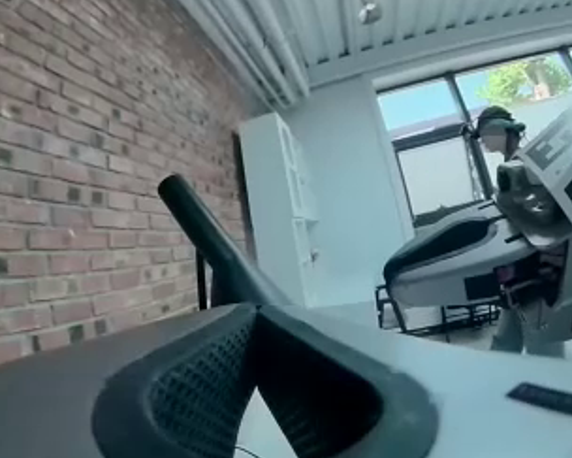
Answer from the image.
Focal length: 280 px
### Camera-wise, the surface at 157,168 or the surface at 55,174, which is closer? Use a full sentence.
Between the surface at 157,168 and the surface at 55,174, the lens is nearest to the surface at 55,174.

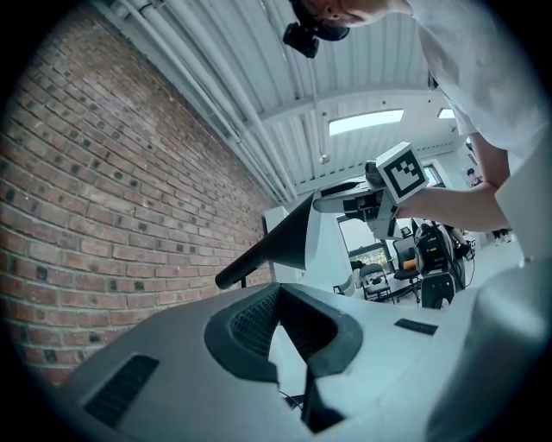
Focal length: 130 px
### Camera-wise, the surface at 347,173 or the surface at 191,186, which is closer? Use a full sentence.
Between the surface at 347,173 and the surface at 191,186, the lens is nearest to the surface at 191,186.

